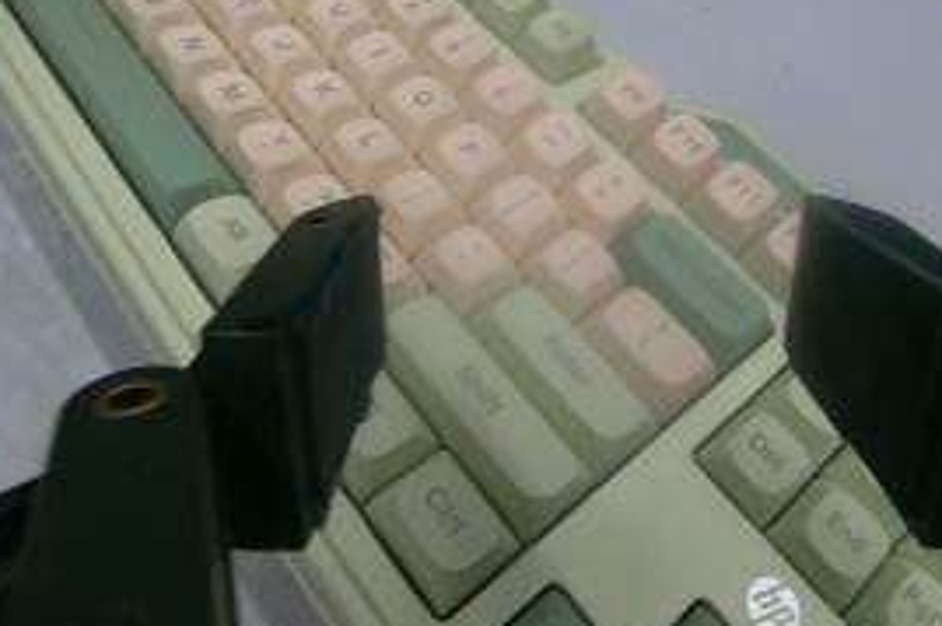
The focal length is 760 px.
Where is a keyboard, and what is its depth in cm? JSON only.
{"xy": [264, 43], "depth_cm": 18.8}
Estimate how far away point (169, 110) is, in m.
0.17
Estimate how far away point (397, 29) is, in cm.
20.3
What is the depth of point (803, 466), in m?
0.15
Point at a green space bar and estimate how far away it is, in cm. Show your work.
Pixel: (176, 173)
Edges: (60, 78), (124, 34)
Size in pixels = sqrt((124 - 60)**2 + (78 - 34)**2) = 78 px
Real size ~ 1.7 cm
Distance = focal length * real size / size in pixels = 760 * 1.7 / 78 = 16.6 cm
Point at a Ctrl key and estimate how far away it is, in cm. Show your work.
Pixel: (439, 526)
Edges: (403, 477), (479, 581)
Size in pixels = sqrt((479 - 403)**2 + (581 - 477)**2) = 129 px
Real size ~ 2.1 cm
Distance = focal length * real size / size in pixels = 760 * 2.1 / 129 = 12.4 cm
